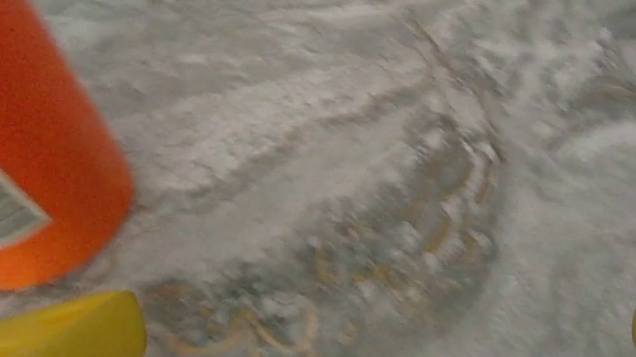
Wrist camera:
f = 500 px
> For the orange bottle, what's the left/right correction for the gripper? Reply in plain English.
It's 7.4 centimetres to the left.
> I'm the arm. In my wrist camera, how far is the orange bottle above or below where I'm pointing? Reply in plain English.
Go 1.6 centimetres up.
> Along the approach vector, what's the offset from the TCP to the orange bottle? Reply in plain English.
Something like 2.5 centimetres.
